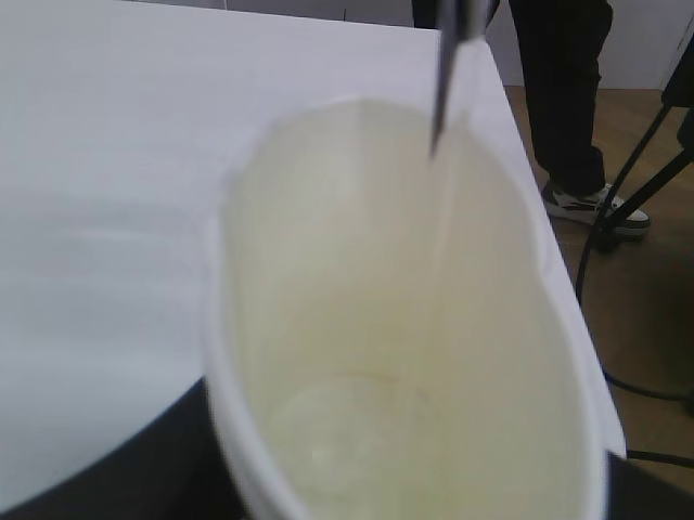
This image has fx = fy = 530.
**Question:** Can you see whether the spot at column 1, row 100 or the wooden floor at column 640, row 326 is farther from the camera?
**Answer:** the wooden floor at column 640, row 326

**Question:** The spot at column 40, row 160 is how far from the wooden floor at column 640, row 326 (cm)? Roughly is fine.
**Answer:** 110 cm

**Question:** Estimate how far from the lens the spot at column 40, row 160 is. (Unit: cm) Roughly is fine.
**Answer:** 30 cm

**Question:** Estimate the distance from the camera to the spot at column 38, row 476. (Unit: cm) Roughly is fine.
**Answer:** 17 cm

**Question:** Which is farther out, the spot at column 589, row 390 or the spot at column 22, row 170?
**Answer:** the spot at column 22, row 170

